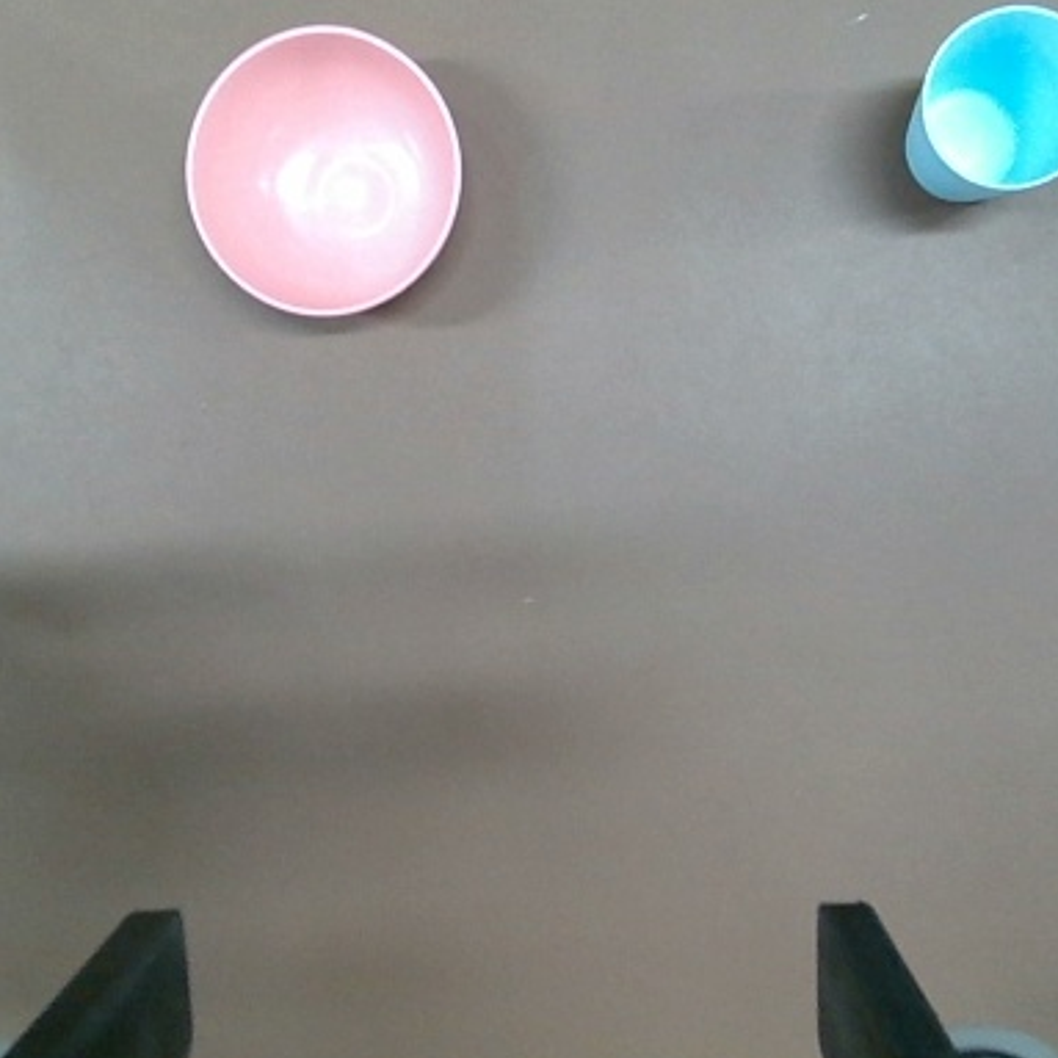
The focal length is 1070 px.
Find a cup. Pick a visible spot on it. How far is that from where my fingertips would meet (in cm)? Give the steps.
Where the fingertips would meet: at (508, 918), depth ≈ 16.4 cm
Cup: at (1009, 109), depth ≈ 51.3 cm
Ahead = object depth - fingertip depth = 51.3 - 16.4 = 34.9 cm
Right of the fingertips ≈ 21.9 cm
Down from the fingertips ≈ -26.3 cm
Total distance = √(ahead² + right² + down²) = √(34.9² + 21.9² + (-26.3)²) = 48.9 cm
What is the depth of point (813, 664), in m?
0.558
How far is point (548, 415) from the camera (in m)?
0.556
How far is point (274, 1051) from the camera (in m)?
0.610
